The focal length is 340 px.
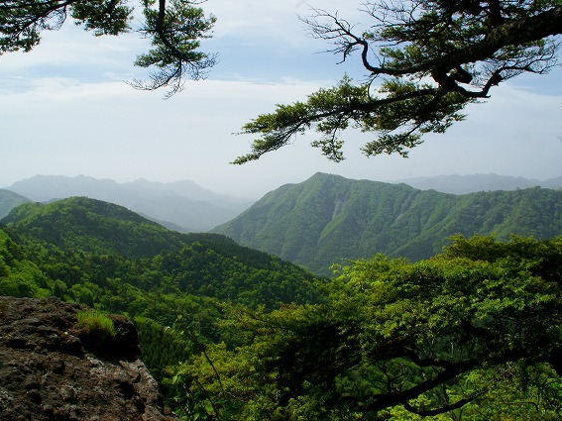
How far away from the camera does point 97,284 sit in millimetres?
75287

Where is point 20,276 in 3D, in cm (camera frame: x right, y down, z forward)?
(-4123, 1051, 5238)

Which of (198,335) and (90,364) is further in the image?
(90,364)

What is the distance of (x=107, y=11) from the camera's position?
6.02 metres

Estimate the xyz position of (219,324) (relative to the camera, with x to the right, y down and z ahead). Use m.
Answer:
(-1.14, 2.11, 6.24)

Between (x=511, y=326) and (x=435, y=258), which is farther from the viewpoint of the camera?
(x=435, y=258)

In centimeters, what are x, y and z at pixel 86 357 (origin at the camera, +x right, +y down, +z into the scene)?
(-212, 160, 363)

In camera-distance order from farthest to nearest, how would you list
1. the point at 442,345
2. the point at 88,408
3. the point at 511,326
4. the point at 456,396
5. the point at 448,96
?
the point at 456,396
the point at 448,96
the point at 442,345
the point at 511,326
the point at 88,408

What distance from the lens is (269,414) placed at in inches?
204

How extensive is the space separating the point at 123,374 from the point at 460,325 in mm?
4769

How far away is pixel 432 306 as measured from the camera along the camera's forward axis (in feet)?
16.6

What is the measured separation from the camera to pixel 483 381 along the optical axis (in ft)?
20.7

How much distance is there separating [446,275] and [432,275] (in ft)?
1.26

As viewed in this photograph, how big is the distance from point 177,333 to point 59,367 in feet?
6.22

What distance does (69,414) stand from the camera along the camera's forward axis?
8.92 ft

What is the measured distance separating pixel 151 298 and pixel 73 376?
80.9m

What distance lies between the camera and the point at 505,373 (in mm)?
5693

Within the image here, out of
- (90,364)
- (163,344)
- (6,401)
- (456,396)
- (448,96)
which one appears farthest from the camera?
(163,344)

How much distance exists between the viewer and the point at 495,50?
192 inches

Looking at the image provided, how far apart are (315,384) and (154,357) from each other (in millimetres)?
38932

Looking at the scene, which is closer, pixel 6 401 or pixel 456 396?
pixel 6 401

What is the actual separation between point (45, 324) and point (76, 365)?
77 cm

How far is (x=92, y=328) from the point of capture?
3.98 m
